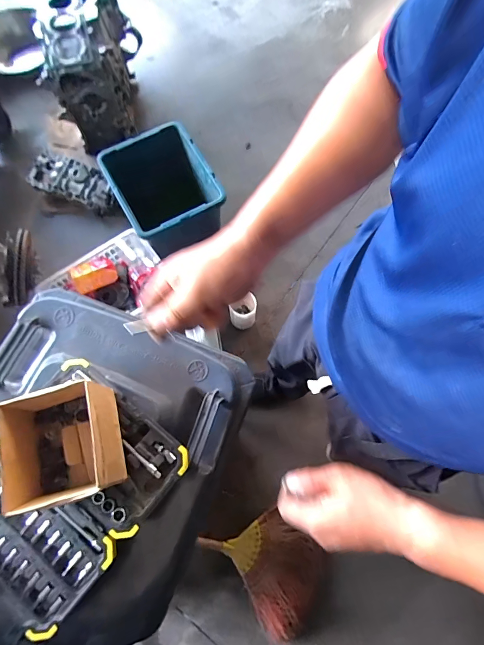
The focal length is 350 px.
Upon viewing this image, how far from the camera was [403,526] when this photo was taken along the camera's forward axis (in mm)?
320

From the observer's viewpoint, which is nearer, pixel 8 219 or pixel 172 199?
pixel 172 199

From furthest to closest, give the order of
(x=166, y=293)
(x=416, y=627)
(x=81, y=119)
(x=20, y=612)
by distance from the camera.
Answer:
(x=81, y=119) → (x=416, y=627) → (x=20, y=612) → (x=166, y=293)

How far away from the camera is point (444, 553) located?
0.988 feet

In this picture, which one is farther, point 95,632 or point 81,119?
point 81,119

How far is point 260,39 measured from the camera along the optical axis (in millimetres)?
1901

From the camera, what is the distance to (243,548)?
117.5 centimetres

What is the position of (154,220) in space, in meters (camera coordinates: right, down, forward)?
(-0.371, -0.431, 1.524)

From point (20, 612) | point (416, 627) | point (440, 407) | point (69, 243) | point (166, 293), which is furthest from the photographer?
point (69, 243)

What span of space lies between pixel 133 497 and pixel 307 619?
991 millimetres

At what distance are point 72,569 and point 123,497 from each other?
0.120 m

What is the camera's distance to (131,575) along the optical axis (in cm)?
54.9

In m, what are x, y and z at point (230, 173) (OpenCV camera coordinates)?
(-0.052, -0.733, 1.774)

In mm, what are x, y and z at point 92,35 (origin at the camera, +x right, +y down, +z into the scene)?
(-551, -1060, 1353)

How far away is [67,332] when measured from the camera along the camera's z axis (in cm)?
64.7

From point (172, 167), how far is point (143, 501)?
1.282 meters

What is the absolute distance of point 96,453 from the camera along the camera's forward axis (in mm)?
446

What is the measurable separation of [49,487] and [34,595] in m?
0.158

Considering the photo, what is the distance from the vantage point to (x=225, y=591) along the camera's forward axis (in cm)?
120.8

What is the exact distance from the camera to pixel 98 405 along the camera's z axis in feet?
1.538

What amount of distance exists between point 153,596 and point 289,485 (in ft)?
1.174

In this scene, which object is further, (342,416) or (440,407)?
(342,416)

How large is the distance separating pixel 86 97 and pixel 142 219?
517 mm
